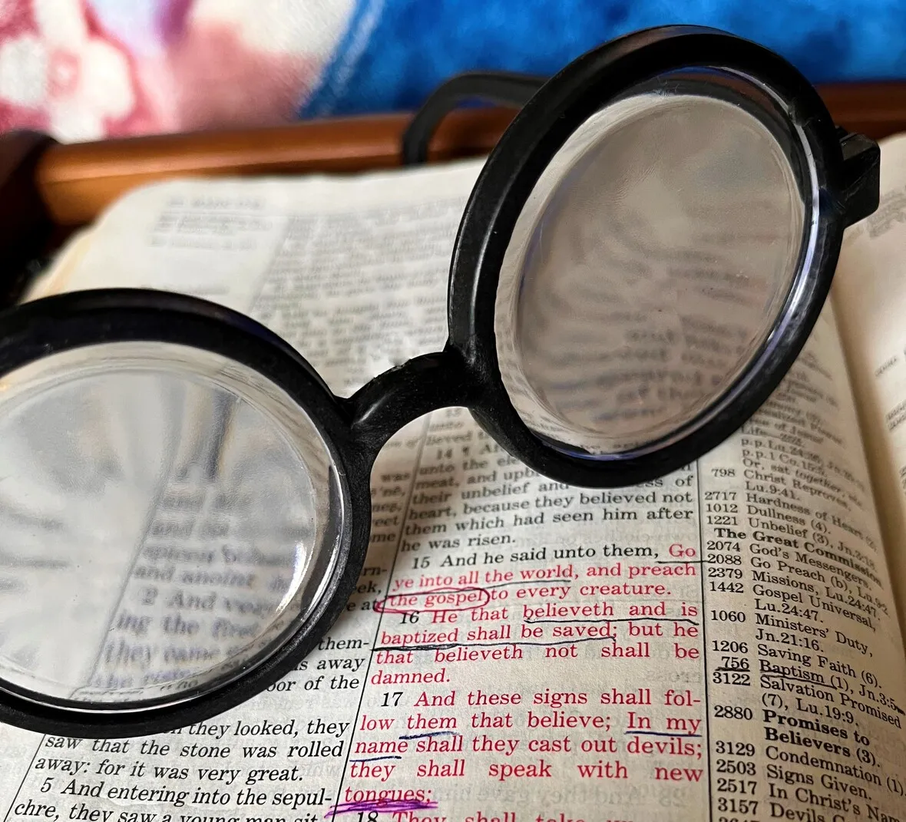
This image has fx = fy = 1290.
Q1. Guess how far pixel 512,51 is from the lens. (in cm) Answer in a sentence.
A1. I'd say 22.6 centimeters.

Q2. Which object has the greater depth, the eyeglass temple arm @ 457,95 or the eyeglass nose bridge? Tell me briefly.
A2. Looks like the eyeglass temple arm.

Q3. Need to know if the thick plastic frame rim @ 520,182 is further from the camera than pixel 765,244.
A3. No

Q4. Find the distance between pixel 887,339 and the camera. (in cm) Tell me briefly.
A4. About 18.0 centimeters.

Q5. How far back from the lens is pixel 751,558, in cm? Tell me briefly.
A5. Around 15.5 centimeters.

